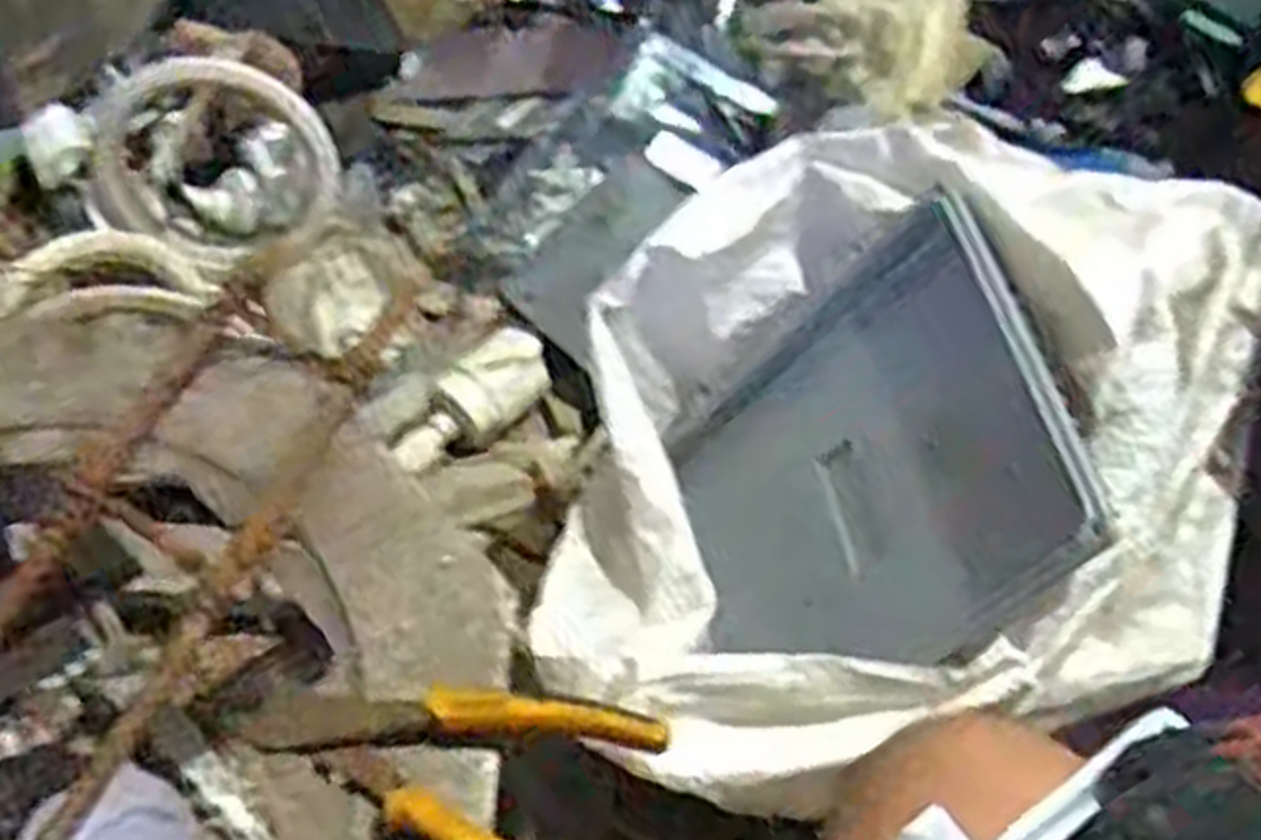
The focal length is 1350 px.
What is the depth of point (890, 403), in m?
0.682
